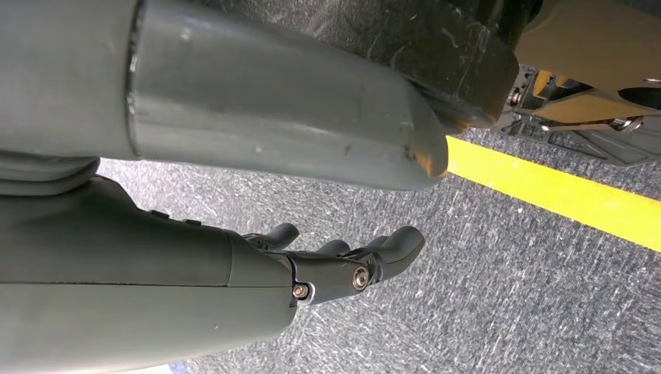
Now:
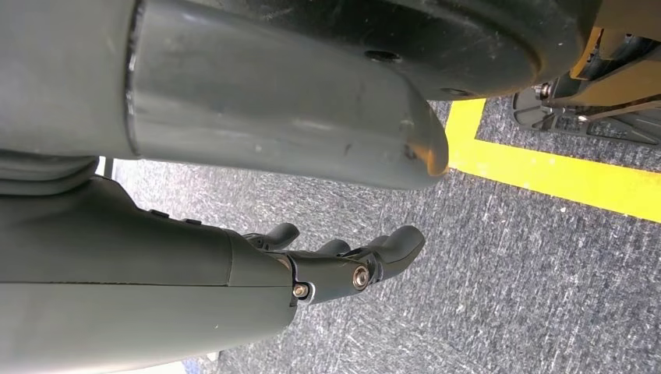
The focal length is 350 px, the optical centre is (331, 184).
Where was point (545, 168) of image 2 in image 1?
[508, 170]
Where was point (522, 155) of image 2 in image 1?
[490, 156]
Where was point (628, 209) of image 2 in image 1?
[575, 215]
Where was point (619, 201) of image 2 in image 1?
[568, 207]
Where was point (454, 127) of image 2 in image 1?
hidden
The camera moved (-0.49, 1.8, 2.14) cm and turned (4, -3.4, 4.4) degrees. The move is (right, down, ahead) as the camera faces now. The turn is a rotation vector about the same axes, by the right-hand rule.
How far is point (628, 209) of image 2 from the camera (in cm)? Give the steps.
Same point in image 1: (575, 215)
Lens distortion: small
Without the rotation = (575, 215) rotated by (-4, 3.4, -4.4) degrees = (612, 221)
Parallax in x = 612 - 628 = -16 px
Pixels from centre = 612 - 331 = 281 px
Depth = (focal length · move right - pixels from centre · move ahead) / parallax = (350 · (-0.49) - 281 · 2.14) / (-16) = (-171.5 - 601.34) / (-16) = -772.84 / (-16) = 48.3 cm
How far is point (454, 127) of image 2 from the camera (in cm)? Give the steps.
Same point in image 1: hidden, so can't triangulate
Estimated depth ≈ 64.7 cm
